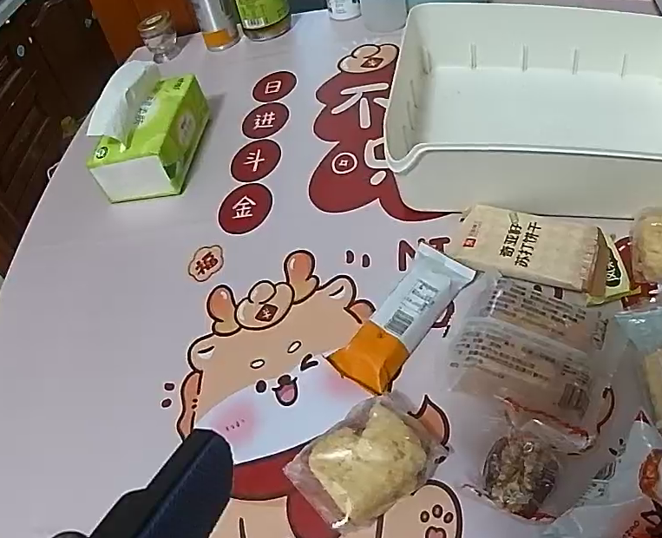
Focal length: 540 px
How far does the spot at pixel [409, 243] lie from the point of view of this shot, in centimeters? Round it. approximately 45 cm
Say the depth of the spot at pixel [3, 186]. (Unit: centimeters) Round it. approximately 132 cm
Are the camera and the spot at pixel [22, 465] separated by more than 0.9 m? no
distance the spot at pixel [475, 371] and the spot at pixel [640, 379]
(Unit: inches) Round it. approximately 5 in
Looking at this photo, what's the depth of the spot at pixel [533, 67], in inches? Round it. approximately 22 in
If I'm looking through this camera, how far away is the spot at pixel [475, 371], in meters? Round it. approximately 0.33 m
